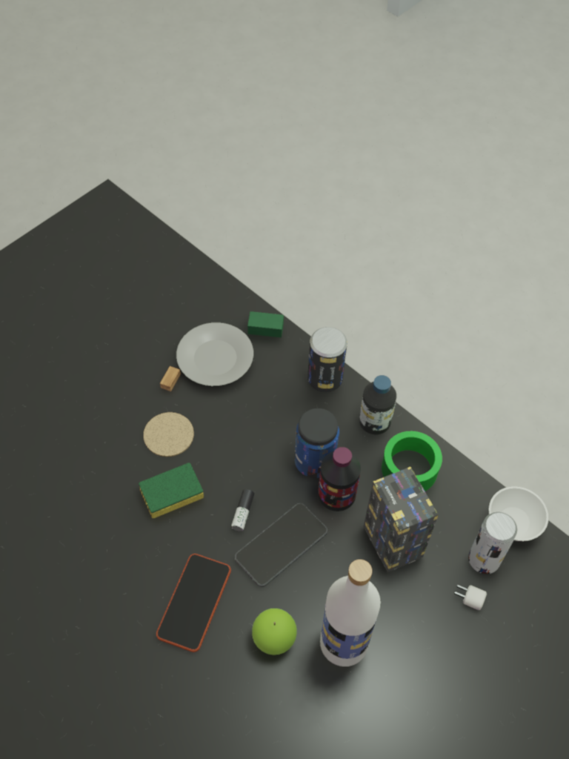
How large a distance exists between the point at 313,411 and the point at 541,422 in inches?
48.75

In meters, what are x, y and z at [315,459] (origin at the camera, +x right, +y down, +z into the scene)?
(0.053, 0.135, 1.572)

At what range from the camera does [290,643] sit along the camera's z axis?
1.43 m

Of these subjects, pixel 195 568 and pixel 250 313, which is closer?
pixel 195 568

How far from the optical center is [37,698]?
1.42 metres

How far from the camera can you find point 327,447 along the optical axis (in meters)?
1.54

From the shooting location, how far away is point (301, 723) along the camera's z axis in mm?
1406

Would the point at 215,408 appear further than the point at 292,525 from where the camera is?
Yes

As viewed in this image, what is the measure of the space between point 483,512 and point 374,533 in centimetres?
20.7

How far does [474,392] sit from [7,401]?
1.41m

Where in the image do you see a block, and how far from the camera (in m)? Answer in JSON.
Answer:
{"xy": [265, 324], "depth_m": 1.781}

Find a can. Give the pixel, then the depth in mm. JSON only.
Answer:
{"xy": [327, 359], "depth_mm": 1637}

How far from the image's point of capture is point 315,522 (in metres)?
1.58

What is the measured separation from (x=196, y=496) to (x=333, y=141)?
1.93 metres

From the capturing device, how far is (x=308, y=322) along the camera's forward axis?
2.78m

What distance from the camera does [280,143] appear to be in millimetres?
3193

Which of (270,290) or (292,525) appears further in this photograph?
(270,290)

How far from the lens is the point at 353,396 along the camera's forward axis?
172.7 centimetres

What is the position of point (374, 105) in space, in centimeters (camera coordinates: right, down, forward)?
(31.9, -97.0, 330.7)
